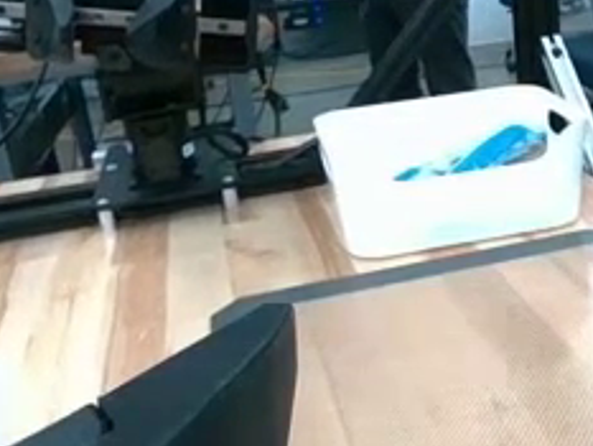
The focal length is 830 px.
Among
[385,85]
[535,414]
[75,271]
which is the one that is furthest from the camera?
[385,85]

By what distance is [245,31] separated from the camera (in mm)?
586

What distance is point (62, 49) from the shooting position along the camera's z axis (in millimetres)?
562

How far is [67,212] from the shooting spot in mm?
762

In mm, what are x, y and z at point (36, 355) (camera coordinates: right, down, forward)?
(-158, 82, 546)

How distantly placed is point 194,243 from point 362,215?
159 mm

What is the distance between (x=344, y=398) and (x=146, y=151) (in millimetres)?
384

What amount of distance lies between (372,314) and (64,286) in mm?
246

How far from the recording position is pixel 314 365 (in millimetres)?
476

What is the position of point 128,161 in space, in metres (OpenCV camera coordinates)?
(-0.157, -0.059, 0.825)

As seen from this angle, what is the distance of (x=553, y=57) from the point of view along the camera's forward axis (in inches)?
28.68

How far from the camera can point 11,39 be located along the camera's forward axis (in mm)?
576

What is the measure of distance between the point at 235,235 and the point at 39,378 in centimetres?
21.2

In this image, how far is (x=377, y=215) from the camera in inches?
23.04

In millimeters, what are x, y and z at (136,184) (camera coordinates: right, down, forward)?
(-140, -35, 771)

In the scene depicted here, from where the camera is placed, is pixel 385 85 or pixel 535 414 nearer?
pixel 535 414

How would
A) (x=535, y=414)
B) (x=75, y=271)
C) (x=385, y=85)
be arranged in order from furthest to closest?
(x=385, y=85) → (x=75, y=271) → (x=535, y=414)

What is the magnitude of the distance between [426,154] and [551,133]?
0.105 m

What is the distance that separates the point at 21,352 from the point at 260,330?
49.0cm

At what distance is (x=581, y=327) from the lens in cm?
46.1

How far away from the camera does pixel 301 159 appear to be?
79.6 cm

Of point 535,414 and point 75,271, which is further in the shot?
point 75,271
